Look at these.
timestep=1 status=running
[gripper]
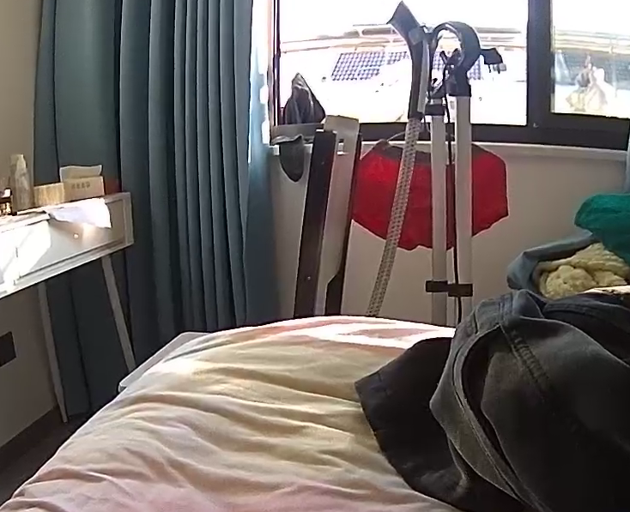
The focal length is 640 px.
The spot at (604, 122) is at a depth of 1.81 meters.
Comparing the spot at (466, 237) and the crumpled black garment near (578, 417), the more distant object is the spot at (466, 237).
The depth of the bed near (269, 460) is 0.51 meters.
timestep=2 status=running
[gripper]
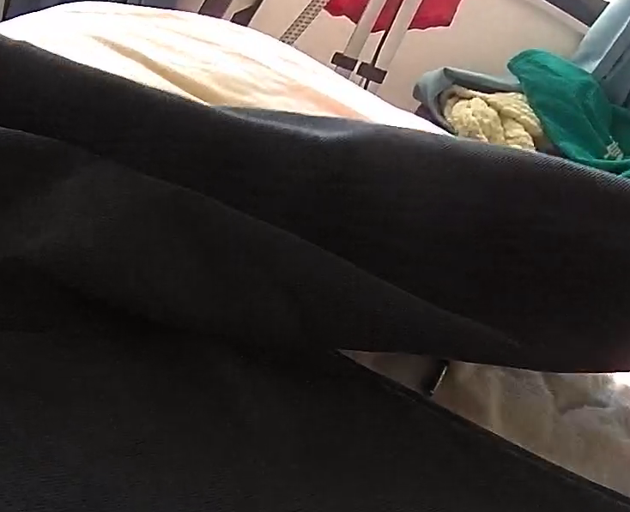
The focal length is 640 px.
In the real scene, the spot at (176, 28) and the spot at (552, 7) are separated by 1.42 meters, point to point.
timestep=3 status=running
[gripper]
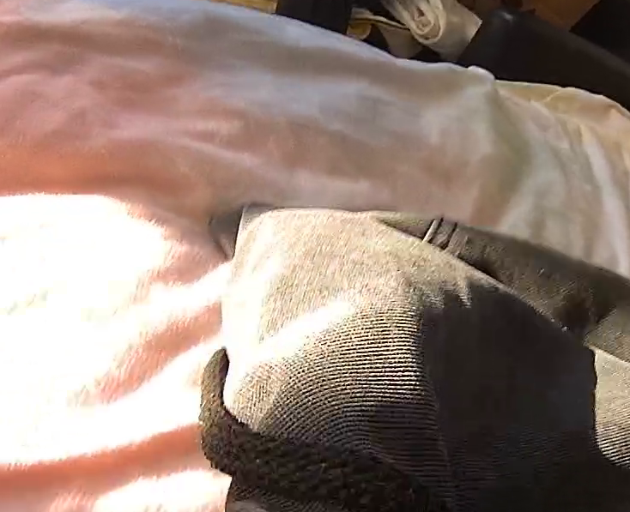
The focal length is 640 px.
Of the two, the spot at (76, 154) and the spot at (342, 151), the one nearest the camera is the spot at (76, 154).
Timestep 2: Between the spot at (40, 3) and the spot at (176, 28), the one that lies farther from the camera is the spot at (40, 3).
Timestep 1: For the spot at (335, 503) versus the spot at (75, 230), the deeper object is the spot at (75, 230).
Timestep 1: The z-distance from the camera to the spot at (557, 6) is 1.84 meters.
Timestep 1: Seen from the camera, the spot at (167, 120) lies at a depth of 1.98 meters.
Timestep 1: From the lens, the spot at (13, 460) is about 1.85 meters away.
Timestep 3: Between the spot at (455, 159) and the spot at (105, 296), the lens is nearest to the spot at (105, 296).
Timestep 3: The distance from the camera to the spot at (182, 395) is 0.22 meters.
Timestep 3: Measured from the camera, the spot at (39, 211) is 0.25 meters away.
